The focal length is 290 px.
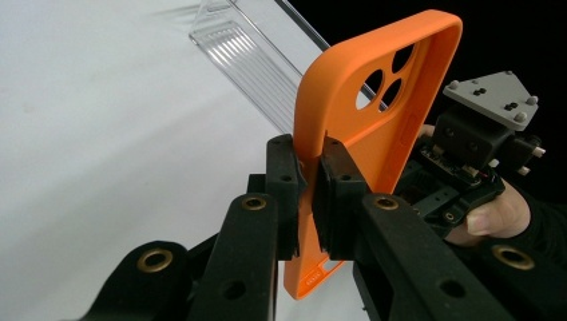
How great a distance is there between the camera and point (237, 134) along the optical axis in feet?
1.010

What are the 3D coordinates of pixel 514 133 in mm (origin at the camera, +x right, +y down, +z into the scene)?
(159, -19, 199)

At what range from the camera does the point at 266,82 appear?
377 millimetres

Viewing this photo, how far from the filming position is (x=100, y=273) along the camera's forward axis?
185 millimetres

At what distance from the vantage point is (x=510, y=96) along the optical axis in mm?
199

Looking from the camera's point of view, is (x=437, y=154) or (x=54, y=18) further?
(x=54, y=18)

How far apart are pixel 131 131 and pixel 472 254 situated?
0.253 meters

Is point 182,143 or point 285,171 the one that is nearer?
point 285,171

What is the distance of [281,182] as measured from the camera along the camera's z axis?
0.264 ft

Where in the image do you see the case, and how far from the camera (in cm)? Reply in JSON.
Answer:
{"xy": [373, 126], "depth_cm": 14.7}

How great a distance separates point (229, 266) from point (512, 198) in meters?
0.254

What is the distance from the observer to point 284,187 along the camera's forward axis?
8.1cm

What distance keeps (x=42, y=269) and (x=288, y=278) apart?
0.146 metres

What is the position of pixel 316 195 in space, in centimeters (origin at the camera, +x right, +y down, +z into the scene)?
(1.1, 1.2, 9.9)

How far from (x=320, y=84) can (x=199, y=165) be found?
0.668 feet

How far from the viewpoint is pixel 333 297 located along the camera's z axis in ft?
0.900

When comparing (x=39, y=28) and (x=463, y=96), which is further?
(x=39, y=28)

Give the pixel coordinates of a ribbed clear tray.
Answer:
(254, 63)

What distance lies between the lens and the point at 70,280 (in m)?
0.176
